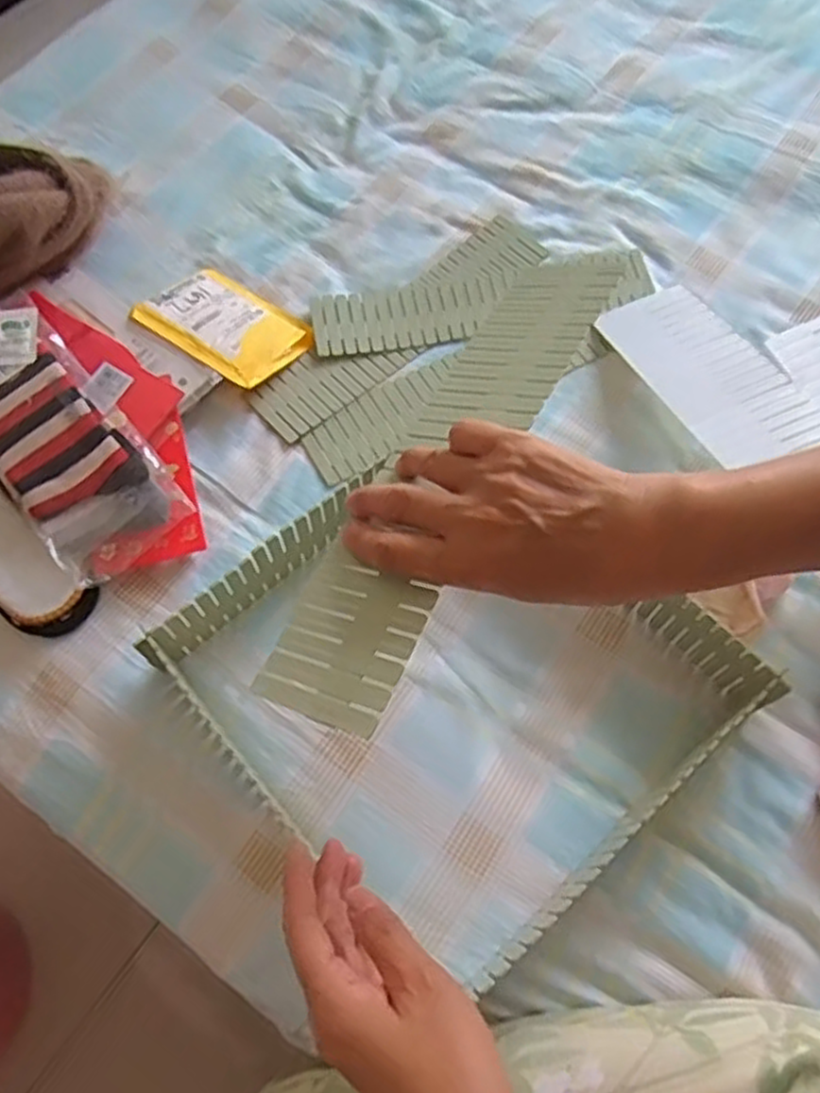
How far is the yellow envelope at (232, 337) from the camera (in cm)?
67.5
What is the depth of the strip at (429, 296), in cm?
71.2
